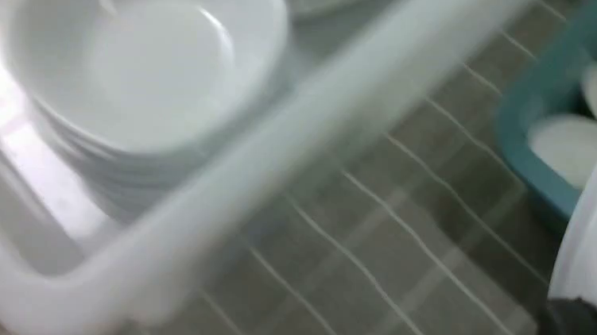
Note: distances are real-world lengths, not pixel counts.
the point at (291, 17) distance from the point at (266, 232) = 0.15 m.
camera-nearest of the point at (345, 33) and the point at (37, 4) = The point at (37, 4).
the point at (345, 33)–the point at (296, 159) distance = 0.18 m.
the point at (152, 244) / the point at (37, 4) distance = 0.14 m.
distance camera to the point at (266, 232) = 0.43 m.
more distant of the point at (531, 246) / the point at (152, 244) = The point at (531, 246).
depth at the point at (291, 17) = 0.49 m.
